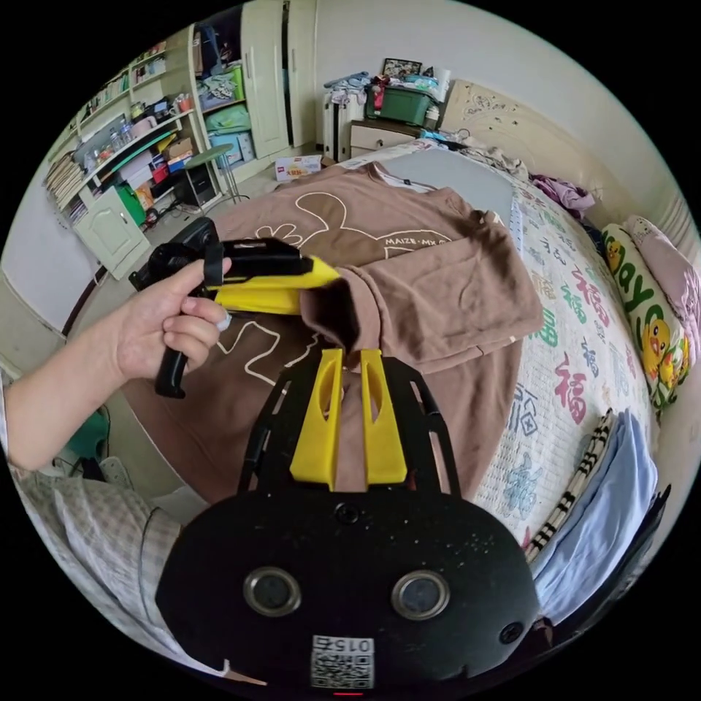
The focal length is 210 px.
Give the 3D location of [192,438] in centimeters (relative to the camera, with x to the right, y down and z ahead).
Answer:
(-16.4, 8.8, 16.8)

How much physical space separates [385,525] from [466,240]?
39.5 centimetres

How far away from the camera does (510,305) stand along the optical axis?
231 mm

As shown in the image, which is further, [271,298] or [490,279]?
[490,279]

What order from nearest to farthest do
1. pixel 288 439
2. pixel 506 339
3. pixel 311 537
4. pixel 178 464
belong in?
pixel 311 537
pixel 288 439
pixel 178 464
pixel 506 339

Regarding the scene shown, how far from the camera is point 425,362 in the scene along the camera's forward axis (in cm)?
20.7

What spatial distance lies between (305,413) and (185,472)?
200 millimetres

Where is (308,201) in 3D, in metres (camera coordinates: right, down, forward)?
(-0.082, -0.312, 0.349)

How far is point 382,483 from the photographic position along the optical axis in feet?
0.189

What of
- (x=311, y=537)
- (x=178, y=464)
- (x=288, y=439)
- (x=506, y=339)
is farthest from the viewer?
(x=506, y=339)

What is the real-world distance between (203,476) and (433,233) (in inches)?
18.48

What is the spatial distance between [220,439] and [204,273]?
0.155 metres

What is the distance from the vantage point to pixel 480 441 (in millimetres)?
186

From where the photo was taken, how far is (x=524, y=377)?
0.230 metres

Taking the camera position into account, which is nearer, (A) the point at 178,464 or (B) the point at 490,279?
(A) the point at 178,464

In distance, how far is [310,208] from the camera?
336 millimetres

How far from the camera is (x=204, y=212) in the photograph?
3.736ft

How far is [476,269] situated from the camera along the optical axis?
26.5 cm

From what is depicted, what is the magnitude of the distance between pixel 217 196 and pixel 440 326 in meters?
1.999

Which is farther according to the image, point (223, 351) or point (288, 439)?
point (223, 351)

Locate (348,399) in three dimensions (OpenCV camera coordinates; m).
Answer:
(0.000, 0.044, 0.195)

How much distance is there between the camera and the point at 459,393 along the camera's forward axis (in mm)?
206

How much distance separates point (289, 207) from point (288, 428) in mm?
425
